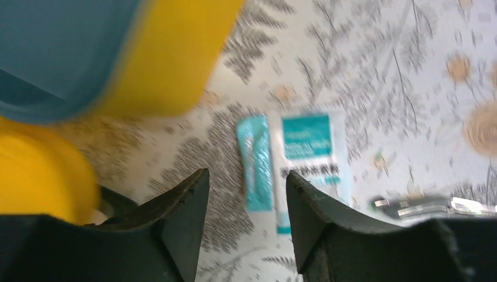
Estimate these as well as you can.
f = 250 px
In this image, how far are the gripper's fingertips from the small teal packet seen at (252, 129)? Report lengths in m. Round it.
0.05 m.
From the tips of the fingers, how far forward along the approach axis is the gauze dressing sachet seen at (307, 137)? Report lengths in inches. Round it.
2 in.
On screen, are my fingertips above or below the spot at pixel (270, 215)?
Above.
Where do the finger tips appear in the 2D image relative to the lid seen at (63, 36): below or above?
Below.
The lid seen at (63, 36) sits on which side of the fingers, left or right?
Left.
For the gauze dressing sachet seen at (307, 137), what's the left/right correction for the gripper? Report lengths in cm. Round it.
Right: 5 cm.
